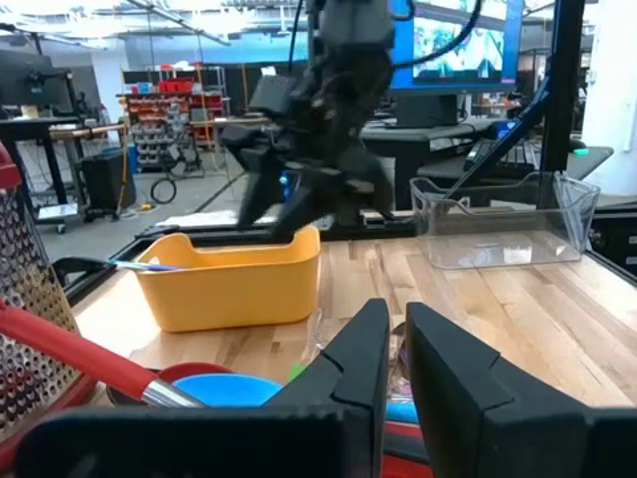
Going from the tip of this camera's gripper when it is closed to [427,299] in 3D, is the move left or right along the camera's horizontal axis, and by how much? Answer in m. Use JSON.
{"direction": "right", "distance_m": 0.124}

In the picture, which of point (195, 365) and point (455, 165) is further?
point (455, 165)

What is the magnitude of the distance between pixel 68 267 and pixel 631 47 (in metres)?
4.082

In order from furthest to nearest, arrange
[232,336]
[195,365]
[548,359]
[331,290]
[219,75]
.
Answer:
[219,75] → [331,290] → [232,336] → [548,359] → [195,365]

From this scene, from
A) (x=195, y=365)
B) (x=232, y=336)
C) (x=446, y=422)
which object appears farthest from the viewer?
(x=232, y=336)

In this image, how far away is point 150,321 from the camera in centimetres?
53.7

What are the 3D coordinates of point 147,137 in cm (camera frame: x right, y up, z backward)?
(-169.9, 101.8, -448.1)

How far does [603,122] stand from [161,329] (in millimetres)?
4130

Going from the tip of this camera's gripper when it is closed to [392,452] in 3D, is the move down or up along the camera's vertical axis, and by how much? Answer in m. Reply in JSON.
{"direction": "down", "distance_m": 0.107}

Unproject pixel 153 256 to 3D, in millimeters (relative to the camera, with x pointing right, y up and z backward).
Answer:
(-203, -23, -551)

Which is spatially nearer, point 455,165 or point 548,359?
point 548,359

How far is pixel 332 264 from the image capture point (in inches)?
26.30

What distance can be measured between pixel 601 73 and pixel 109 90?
462.6cm

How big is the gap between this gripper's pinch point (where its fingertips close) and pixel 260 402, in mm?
219

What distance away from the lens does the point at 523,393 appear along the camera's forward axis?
2.32 inches

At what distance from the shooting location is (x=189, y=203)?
379.5cm

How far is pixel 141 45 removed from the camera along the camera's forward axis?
14.727ft

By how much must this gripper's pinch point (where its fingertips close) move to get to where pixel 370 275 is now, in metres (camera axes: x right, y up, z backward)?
(0.058, -0.034, -0.519)

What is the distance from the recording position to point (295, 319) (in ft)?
1.677

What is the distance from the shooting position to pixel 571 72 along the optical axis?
642mm

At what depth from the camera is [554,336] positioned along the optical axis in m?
0.462

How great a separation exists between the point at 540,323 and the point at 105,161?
3811 mm

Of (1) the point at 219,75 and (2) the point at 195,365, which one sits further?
(1) the point at 219,75

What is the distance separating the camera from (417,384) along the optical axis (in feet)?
0.297

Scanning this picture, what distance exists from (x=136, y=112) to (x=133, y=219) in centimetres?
146.5

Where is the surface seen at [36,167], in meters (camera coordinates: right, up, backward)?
(-2.339, 0.590, -3.785)

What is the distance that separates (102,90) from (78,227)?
5.792 feet
